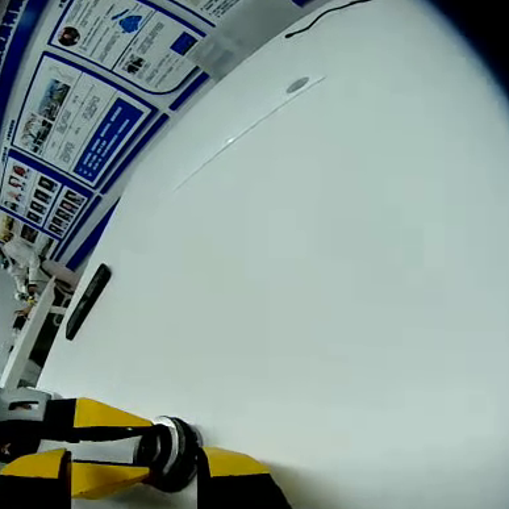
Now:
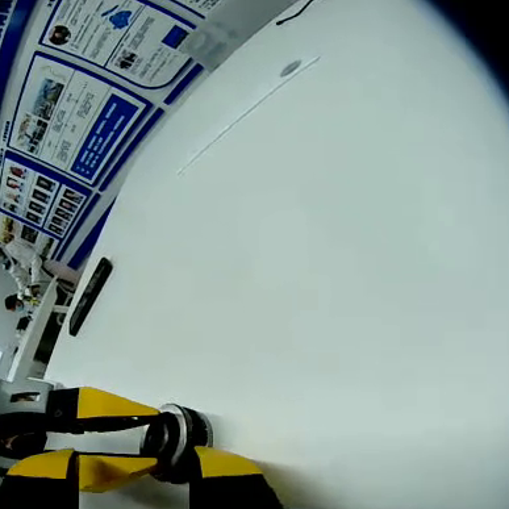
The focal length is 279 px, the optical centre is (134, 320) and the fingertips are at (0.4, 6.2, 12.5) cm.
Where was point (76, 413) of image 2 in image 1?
[73, 423]
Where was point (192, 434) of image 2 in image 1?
[184, 446]
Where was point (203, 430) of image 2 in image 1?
[194, 442]
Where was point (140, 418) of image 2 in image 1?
[134, 429]
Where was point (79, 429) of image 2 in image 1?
[75, 438]
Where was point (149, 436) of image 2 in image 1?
[142, 446]
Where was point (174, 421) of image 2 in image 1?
[166, 433]
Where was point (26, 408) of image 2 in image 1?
[24, 416]
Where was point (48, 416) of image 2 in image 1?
[45, 424]
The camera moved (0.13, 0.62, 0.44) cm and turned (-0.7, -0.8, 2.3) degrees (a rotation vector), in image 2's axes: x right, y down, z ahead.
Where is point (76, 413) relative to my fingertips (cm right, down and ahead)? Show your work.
Match in image 1: (73, 423)
Lens distortion: small
With the camera's turn undone = (73, 423) rotated by (0.7, 0.8, -2.3) degrees = (81, 421)
Shift in y = 421 - 413 = 8 px, too small to triangulate
Depth by eye: about 15.2 cm
Right of the camera: about -3.3 cm
Down from the camera: about 5.4 cm
Offset = (right, down, depth) - fingertips = (-3.3, 5.4, 15.2) - (0.4, 6.2, 12.5) = (-3.7, -0.8, 2.7) cm
If I closed now, would that point be between the fingertips? no
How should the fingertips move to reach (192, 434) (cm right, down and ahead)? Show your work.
Match in image 1: (184, 446)
Lens distortion: too large to triangulate
Depth by eye: about 12.6 cm
Right of the camera: about 2.8 cm
Down from the camera: about 5.6 cm
Offset = (right, down, depth) - fingertips = (2.8, 5.6, 12.6) - (0.4, 6.2, 12.5) = (2.4, -0.6, 0.1) cm
If I closed now, would that point be between the fingertips? maybe
